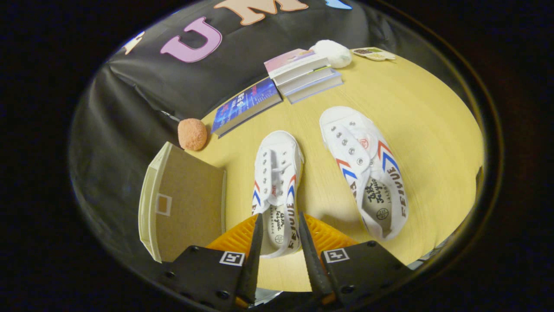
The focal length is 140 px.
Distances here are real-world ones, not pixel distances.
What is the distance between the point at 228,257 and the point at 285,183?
5.58 inches

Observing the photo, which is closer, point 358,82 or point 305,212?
point 305,212

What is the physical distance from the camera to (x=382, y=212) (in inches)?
5.31

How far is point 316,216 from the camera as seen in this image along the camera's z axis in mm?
201

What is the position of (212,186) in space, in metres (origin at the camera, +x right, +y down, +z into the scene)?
(-0.156, 0.064, 0.295)

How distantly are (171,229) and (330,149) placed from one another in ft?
0.99

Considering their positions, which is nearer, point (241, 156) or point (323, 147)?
point (323, 147)

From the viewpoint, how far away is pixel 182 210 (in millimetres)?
199

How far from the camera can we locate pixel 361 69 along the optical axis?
0.941ft

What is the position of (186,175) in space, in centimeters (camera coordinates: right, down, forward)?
(-18.7, 3.2, 23.6)

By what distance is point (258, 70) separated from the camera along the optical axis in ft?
1.82

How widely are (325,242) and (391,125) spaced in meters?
0.24

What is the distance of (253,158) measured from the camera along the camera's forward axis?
326 millimetres

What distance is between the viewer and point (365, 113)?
0.23m

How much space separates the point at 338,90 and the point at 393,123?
17.0cm

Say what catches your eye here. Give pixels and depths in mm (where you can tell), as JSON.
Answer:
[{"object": "blue book", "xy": [246, 108], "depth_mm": 380}, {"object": "yellow bench", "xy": [424, 121]}, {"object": "orange ball", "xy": [192, 134], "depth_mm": 430}]

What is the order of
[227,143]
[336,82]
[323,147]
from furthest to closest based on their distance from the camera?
[227,143]
[336,82]
[323,147]

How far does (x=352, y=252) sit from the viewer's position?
0.06 m
